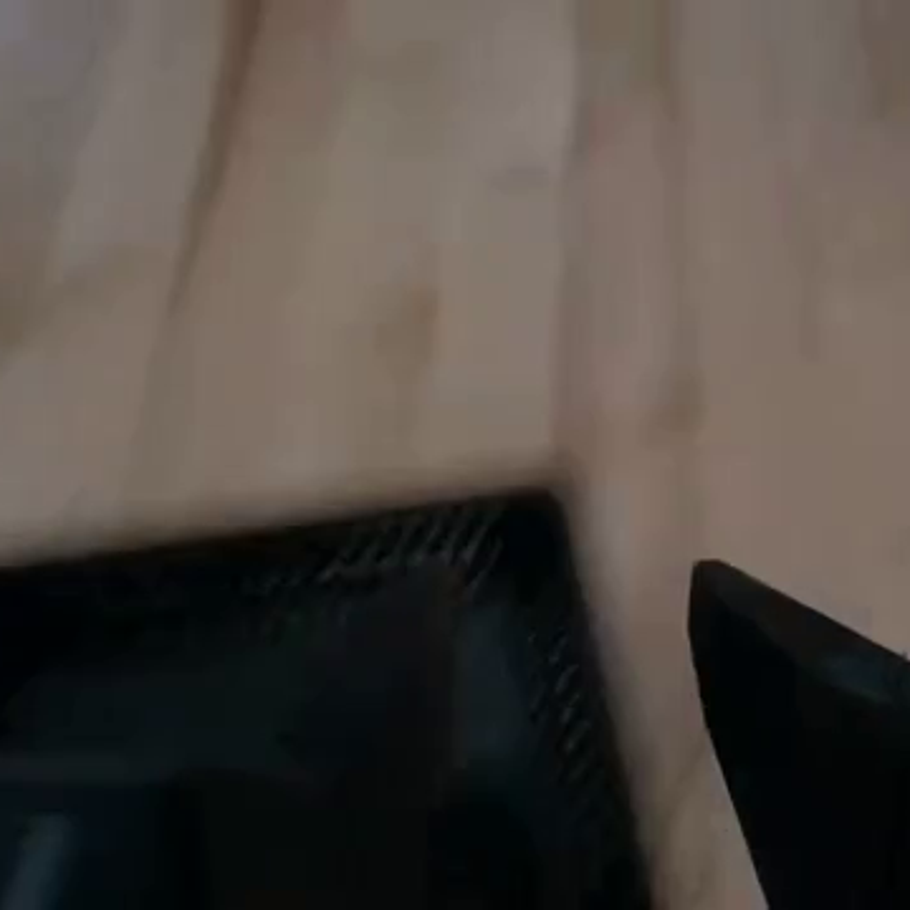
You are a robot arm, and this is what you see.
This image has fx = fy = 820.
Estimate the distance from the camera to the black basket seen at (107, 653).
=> ~222 millimetres
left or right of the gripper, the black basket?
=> left
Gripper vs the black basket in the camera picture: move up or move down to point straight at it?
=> down
